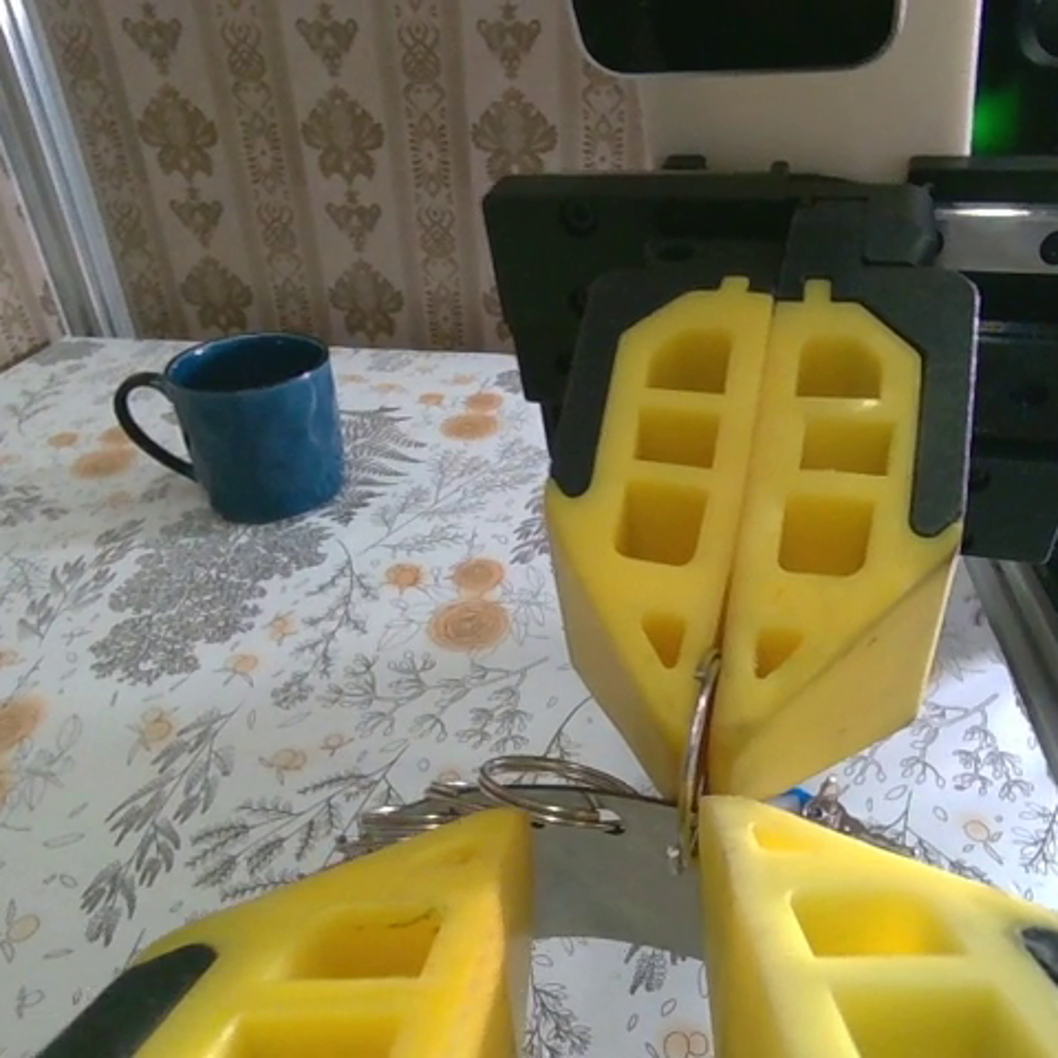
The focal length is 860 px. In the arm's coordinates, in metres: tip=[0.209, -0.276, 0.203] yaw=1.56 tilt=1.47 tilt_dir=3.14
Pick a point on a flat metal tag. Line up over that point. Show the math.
Flat metal tag: at (602, 884)
Where the gripper would land: (620, 962)
Offset right in the image ≈ -0.002 m
Offset up in the image ≈ 0.005 m
Image right, in the arm's axes = (cos(yaw), sin(yaw)) = (cos(1.56), sin(1.56)) = (0.011, 1.000)
Image up, in the arm's axes = (-sin(yaw), cos(yaw)) = (-1.000, 0.011)
Move = offset right * image right + offset up * image up = -0.002 * (0.011, 1.000) + 0.005 * (-1.000, 0.011) = (-0.005, -0.002) m
Goal = tip + move = (0.209, -0.276) + (-0.005, -0.002) = (0.204, -0.278) m
Distance to move = sqrt((-0.005)^2 + (-0.002)^2) = 0.005 m
Already lined up (within 0.02 m)? 0.005 < 0.02, so yes
